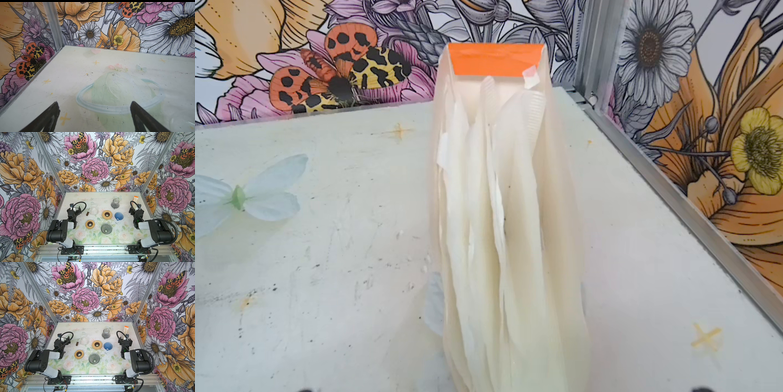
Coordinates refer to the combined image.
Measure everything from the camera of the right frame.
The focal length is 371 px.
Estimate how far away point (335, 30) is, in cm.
38.8
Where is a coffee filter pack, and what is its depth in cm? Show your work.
Position in the image: (508, 249)
Edges: (435, 237), (574, 225)
Size in the image = √((574 - 435)² + (237 - 225)²) = 140 px
Physical size ≈ 6.0 cm
Distance = focal length × physical size / size in the image = 371 × 6.0 / 140 = 15.9 cm
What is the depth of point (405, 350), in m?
0.21
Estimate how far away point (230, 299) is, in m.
0.23
